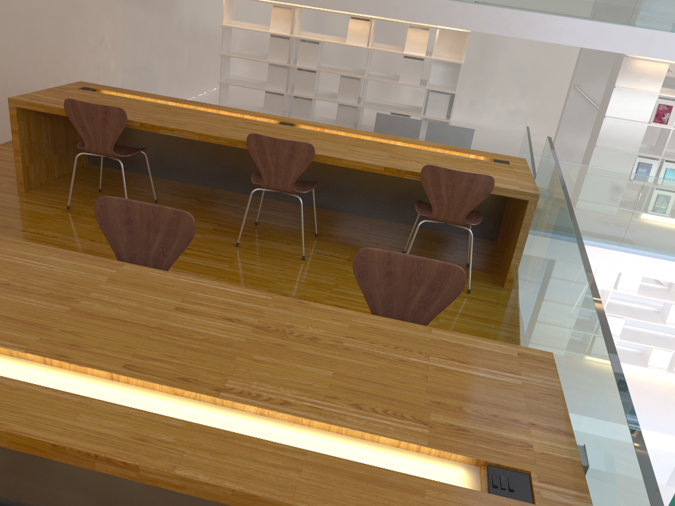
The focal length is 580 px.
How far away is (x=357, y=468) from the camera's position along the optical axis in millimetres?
1221

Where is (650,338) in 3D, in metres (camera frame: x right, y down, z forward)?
(4.08, 1.11, 7.62)

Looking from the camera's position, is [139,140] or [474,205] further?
[139,140]

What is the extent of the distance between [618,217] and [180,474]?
5.72m

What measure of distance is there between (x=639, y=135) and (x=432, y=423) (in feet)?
20.6

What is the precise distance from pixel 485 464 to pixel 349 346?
489 millimetres

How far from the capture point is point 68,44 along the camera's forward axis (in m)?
6.25

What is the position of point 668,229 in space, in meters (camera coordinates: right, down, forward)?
(3.30, -0.23, 5.83)

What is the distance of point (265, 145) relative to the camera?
320cm

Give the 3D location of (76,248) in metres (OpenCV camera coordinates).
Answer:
(-1.43, -0.02, 3.20)

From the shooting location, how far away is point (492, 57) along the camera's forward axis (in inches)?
407

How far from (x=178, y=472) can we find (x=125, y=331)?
20.6 inches

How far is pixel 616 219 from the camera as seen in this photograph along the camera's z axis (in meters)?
5.88

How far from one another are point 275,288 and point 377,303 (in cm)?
112

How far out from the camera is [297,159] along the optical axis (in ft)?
10.5

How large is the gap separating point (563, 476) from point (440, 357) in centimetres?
45

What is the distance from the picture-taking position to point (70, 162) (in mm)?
4223

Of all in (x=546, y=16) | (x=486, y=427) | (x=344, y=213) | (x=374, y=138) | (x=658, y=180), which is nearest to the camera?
(x=486, y=427)

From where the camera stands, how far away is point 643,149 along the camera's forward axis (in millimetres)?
6745

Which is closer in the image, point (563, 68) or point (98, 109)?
point (98, 109)

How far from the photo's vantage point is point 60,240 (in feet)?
10.7

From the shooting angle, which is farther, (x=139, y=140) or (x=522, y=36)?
(x=522, y=36)

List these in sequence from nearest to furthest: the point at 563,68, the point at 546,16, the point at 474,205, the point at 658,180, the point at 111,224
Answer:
the point at 111,224
the point at 474,205
the point at 546,16
the point at 658,180
the point at 563,68
